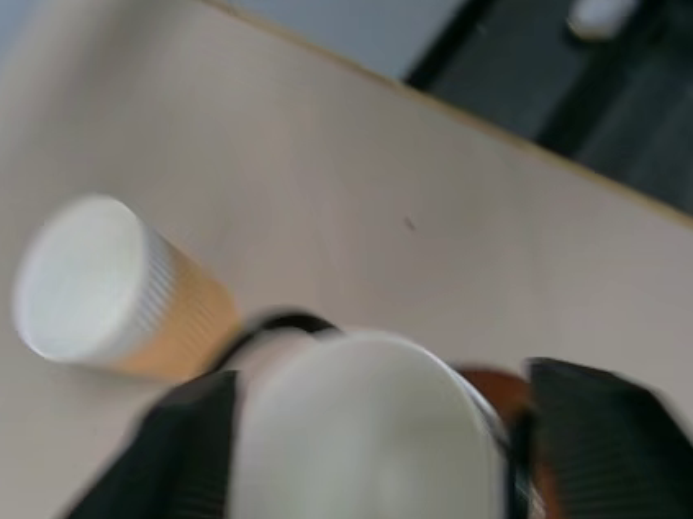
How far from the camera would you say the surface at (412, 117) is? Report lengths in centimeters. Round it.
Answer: Approx. 31 cm.
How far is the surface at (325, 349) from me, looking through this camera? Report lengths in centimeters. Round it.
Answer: Approx. 17 cm.
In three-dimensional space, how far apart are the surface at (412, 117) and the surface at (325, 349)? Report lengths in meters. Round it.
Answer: Approx. 0.17 m.
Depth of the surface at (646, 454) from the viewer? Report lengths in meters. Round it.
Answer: Approx. 0.07 m.
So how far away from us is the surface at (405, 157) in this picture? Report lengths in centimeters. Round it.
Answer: Approx. 30 cm.
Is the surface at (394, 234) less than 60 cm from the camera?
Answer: Yep.
